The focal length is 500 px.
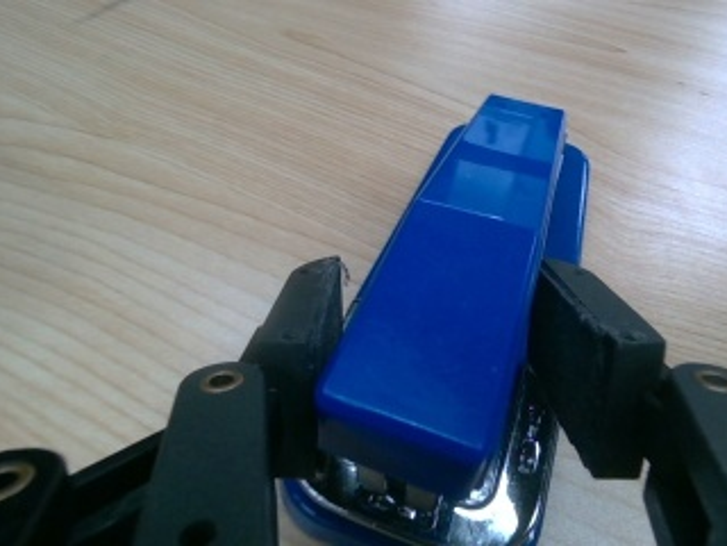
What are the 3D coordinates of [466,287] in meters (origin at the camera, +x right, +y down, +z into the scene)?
(0.017, 0.002, 0.081)

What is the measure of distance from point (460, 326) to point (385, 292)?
1.4cm

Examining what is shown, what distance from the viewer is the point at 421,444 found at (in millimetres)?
63

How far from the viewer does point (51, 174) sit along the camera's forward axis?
179 mm

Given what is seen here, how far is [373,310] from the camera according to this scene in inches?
3.10

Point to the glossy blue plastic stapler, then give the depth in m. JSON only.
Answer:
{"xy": [453, 308], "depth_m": 0.078}

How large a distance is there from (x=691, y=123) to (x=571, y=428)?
0.162m

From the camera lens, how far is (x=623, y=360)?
0.067m

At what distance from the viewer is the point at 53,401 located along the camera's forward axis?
0.423ft

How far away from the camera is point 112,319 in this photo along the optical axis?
14.2cm

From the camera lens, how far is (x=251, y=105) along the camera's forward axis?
197mm

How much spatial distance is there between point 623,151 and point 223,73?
162mm

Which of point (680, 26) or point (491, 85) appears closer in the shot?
point (491, 85)

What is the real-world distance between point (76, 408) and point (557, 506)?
11.8 cm

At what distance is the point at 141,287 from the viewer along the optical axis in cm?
14.8

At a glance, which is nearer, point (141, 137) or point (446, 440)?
point (446, 440)

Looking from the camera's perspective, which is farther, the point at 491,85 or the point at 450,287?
the point at 491,85

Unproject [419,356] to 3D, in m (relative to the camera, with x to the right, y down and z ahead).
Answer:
(0.008, 0.012, 0.072)
